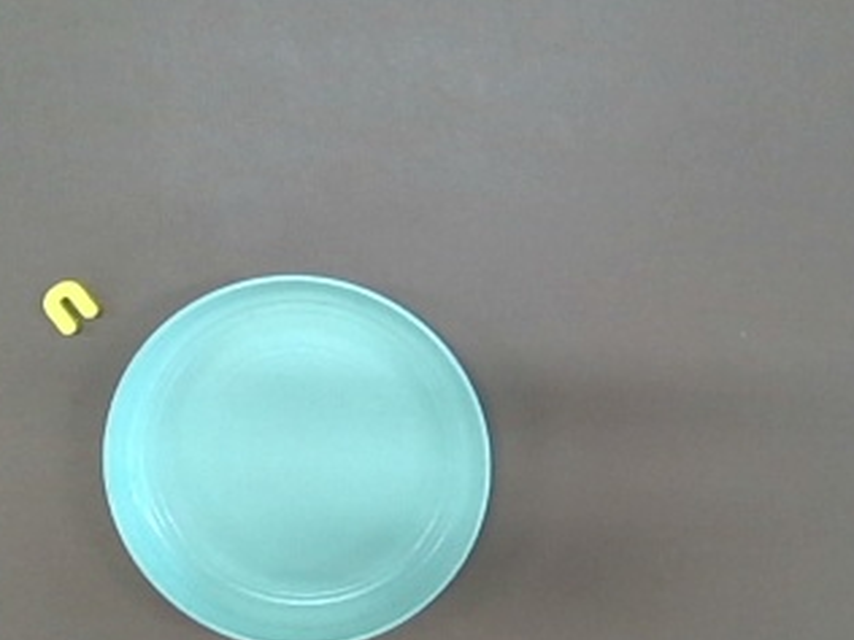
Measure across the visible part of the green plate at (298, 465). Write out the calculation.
True span: about 20.0 cm
Opposite edges: (104, 464), (493, 464)
Span in the image = 493 - 104 = 389 px
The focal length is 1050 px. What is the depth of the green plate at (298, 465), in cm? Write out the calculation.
Distance from the camera = focal length * true span / span in the image = 1050 * 20.0 / 389 = 54.0 cm
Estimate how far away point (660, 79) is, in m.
0.519
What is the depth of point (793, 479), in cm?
55.8
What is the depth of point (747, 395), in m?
0.550
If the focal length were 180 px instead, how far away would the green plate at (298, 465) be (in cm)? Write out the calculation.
Distance from the camera = focal length * true span / span in the image = 180 * 20.0 / 389 = 9.3 cm
